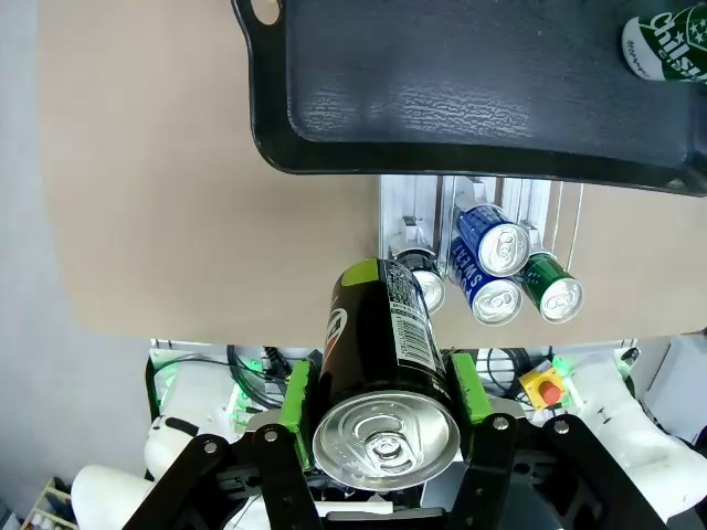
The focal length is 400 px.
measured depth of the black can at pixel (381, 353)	13.5 cm
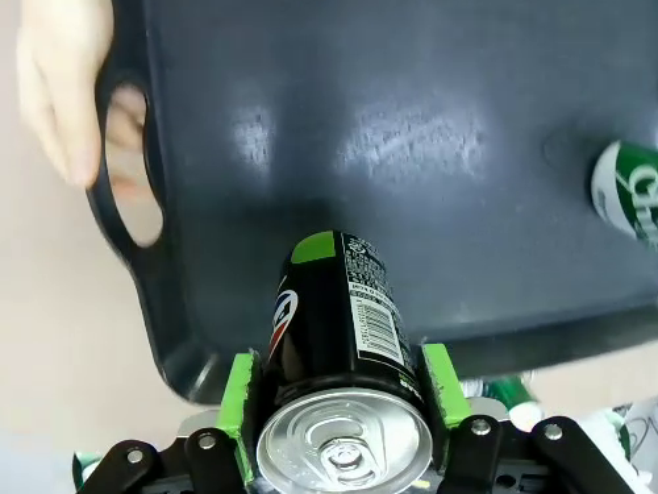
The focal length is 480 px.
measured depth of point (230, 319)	29.4 cm
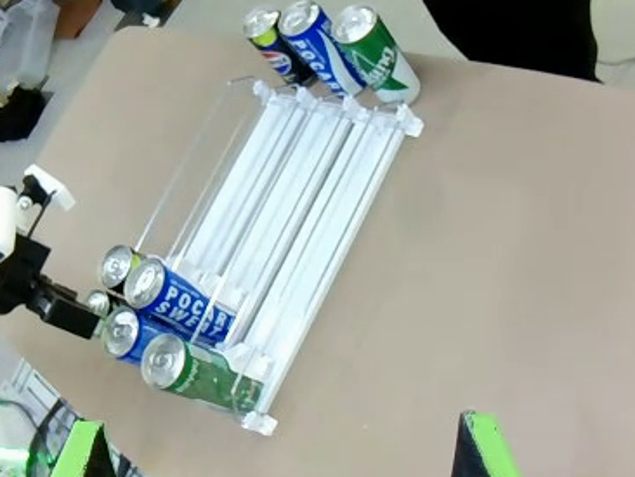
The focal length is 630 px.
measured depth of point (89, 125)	103.9 cm
